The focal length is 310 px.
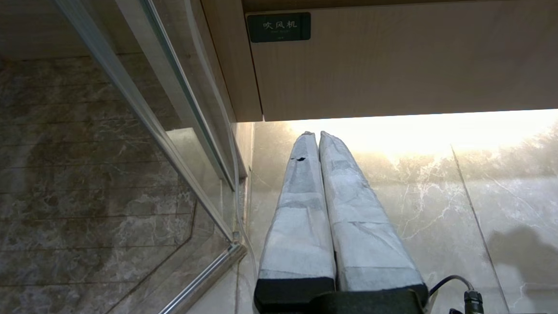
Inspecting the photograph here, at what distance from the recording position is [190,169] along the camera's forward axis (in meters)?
0.48

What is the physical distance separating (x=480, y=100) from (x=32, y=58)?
141.4 cm

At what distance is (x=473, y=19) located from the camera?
1.601 feet

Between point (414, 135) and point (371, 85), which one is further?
point (414, 135)

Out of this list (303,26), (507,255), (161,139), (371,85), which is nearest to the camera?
(161,139)

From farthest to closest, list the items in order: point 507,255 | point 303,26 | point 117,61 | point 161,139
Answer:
1. point 507,255
2. point 303,26
3. point 161,139
4. point 117,61

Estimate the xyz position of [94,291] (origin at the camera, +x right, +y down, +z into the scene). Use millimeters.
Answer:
(-402, 295, 700)

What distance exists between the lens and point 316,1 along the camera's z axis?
18.40 inches

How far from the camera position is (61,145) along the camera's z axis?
36.66 inches

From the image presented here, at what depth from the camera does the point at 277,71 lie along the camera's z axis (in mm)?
578

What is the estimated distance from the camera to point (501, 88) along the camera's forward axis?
614 millimetres

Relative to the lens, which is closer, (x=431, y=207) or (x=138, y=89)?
(x=138, y=89)

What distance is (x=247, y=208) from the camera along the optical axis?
2.610 feet

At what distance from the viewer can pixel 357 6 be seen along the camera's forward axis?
47.3cm

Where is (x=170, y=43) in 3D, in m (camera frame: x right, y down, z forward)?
(-0.145, -0.153, 0.430)

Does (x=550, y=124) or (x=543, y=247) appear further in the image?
(x=550, y=124)

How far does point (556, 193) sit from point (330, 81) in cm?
67.3

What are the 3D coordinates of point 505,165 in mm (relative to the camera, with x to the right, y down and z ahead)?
(612, 24, 824)

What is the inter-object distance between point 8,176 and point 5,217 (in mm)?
131

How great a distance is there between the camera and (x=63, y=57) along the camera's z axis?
1.15 m

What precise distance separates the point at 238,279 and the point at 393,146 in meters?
0.54

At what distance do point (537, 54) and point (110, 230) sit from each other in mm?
968

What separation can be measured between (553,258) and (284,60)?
2.456 ft
